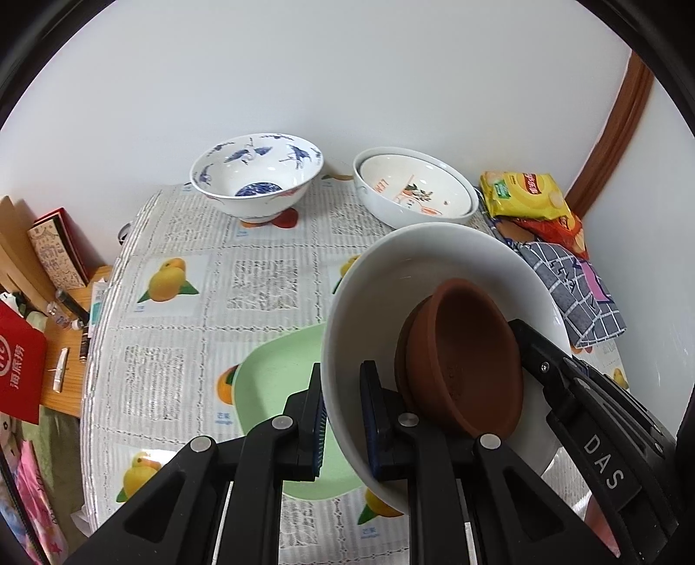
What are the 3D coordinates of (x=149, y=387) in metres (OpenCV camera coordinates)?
(-0.200, 0.088, 0.212)

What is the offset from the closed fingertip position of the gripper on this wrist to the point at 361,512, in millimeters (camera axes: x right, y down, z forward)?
(16, 152, 54)

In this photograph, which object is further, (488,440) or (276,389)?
(276,389)

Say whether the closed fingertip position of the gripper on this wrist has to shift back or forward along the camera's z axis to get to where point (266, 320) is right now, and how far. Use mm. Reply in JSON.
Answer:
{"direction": "forward", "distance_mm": 141}

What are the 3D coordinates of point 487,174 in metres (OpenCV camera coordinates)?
(0.280, -0.249, 0.421)

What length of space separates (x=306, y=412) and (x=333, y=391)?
0.012 m

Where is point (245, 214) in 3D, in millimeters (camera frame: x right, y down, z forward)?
(-117, -106, 292)

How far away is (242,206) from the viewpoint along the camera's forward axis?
10.78 inches

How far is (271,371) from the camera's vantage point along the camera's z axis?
0.229 meters

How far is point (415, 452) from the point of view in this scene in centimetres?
6.4

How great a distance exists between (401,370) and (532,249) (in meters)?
0.383

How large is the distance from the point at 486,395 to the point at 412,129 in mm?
437

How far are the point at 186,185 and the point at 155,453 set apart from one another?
0.412m

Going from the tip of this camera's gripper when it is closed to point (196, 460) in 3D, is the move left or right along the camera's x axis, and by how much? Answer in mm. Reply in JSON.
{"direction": "left", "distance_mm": 40}

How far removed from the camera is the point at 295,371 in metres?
0.236

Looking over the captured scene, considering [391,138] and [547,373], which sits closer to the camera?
[547,373]

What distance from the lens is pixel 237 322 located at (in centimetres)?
26.6

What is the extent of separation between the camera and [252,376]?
0.219 metres

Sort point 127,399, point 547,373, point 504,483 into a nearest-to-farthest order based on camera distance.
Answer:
point 504,483, point 547,373, point 127,399

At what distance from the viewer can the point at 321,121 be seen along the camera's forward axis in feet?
1.156

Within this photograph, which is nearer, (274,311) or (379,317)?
(379,317)

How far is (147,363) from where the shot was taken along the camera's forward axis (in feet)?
0.738

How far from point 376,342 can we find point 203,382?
0.654 feet

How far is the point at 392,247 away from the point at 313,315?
18.8 centimetres

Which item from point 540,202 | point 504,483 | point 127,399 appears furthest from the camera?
point 540,202

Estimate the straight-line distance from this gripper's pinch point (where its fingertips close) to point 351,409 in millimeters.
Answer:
38

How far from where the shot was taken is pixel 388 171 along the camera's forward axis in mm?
407
